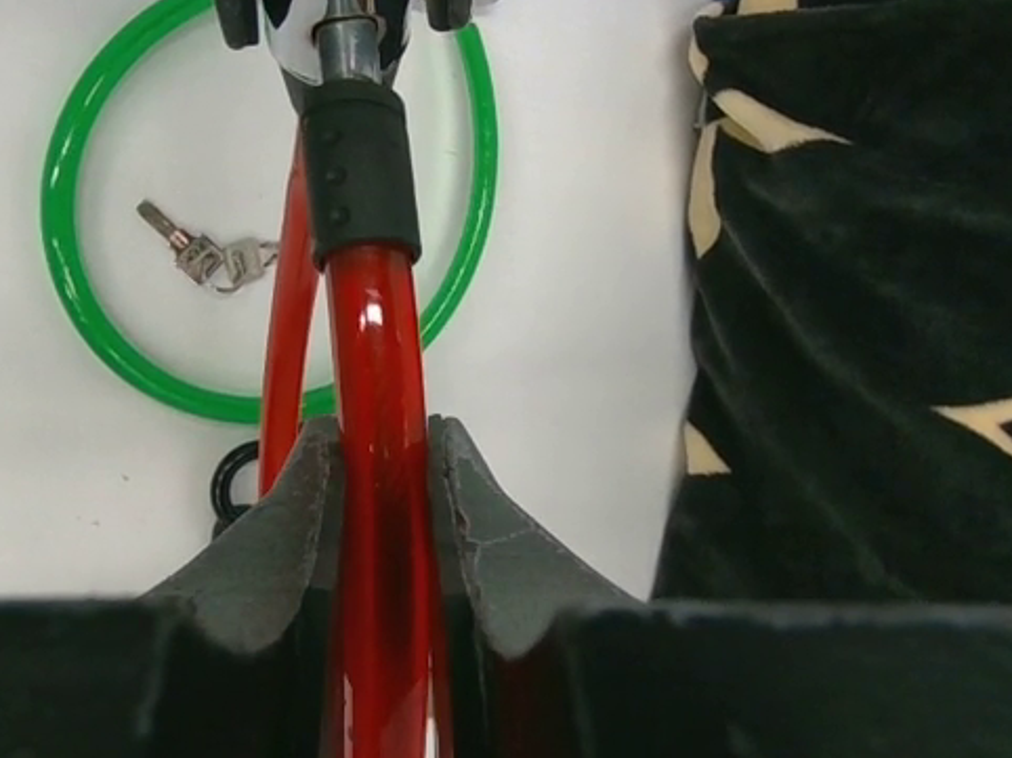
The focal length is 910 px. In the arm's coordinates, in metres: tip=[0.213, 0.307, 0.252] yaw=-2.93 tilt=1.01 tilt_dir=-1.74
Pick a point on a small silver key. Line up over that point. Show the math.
Small silver key: at (248, 257)
Spot straight below the gripper: (79, 384)
Offset right in the picture ~ 0.069 m
Offset up in the picture ~ 0.054 m
Picture right, in the arm's axes = (cos(yaw), sin(yaw)) = (cos(-2.93), sin(-2.93)) = (-0.978, -0.210)
Picture up, in the arm's axes = (-sin(yaw), cos(yaw)) = (0.210, -0.978)
Move = offset right * picture right + offset up * picture up = 0.069 * (-0.978, -0.210) + 0.054 * (0.210, -0.978) = (-0.056, -0.067) m
Target = tip + move = (0.213, 0.307) + (-0.056, -0.067) = (0.157, 0.240) m
Length of the move = sqrt((-0.056)**2 + (-0.067)**2) = 0.087 m
Lined up to begin with (within 0.02 m)? 0.087 >= 0.02, so no
